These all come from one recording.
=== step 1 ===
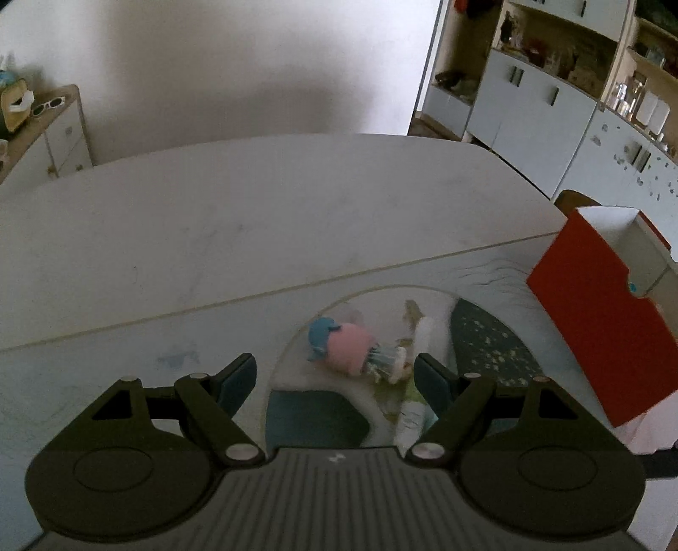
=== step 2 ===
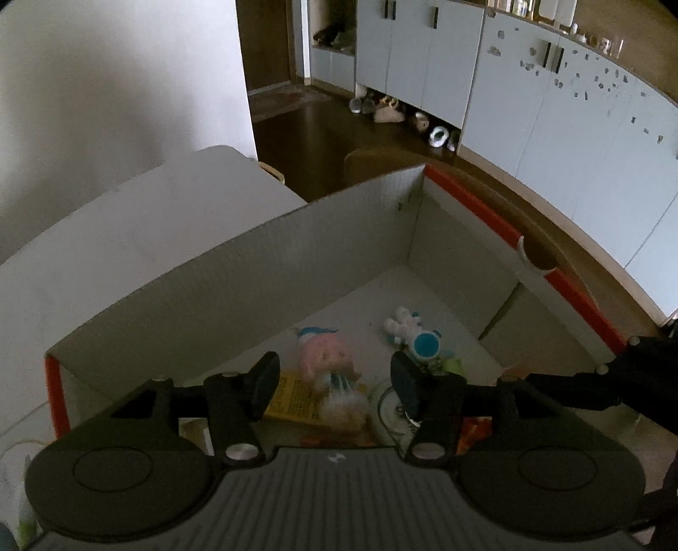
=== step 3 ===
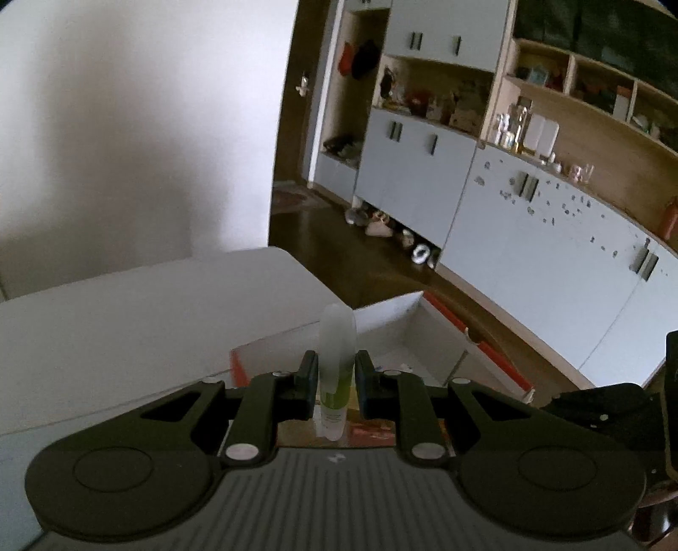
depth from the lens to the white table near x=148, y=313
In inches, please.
17.3 in

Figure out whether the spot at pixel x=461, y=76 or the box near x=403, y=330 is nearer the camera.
the box near x=403, y=330

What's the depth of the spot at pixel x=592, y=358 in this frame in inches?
52.0 in

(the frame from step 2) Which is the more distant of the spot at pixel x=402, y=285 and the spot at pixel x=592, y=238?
the spot at pixel x=592, y=238

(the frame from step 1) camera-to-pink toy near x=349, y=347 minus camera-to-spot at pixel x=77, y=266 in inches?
-1.4 in

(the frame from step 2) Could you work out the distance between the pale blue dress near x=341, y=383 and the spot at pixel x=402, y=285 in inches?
5.6 in

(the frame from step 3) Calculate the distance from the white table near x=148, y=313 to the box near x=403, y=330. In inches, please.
15.6 in

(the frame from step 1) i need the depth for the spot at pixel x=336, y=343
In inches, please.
8.1 in

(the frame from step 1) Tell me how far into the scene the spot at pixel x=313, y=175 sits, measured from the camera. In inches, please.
15.0 in

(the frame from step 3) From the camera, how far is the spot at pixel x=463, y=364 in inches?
14.6 in

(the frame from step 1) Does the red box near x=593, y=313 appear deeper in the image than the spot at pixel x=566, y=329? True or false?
false

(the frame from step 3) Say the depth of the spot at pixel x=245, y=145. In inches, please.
44.6 in

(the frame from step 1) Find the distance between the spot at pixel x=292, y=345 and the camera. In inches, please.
9.0 in

